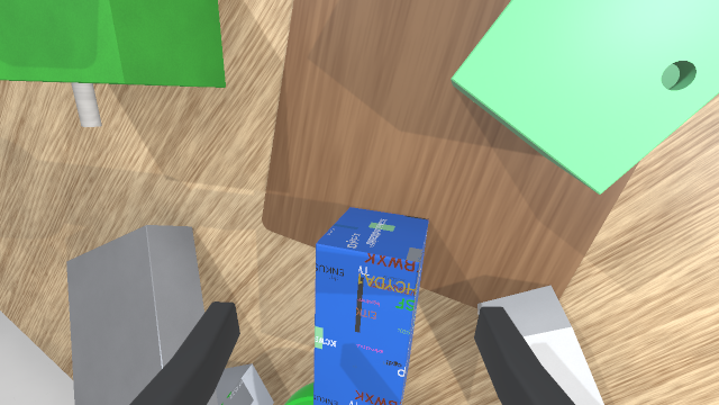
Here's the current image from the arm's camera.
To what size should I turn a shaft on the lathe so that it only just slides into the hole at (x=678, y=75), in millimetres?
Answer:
8 mm
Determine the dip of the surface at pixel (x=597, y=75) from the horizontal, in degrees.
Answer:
0 deg
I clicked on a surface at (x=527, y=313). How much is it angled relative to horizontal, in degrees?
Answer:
90 deg
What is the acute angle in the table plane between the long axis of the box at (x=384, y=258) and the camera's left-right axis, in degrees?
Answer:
87 deg
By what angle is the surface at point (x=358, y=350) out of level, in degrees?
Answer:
0 deg
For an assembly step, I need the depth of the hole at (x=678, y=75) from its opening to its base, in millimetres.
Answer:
8 mm
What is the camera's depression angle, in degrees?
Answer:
66 deg
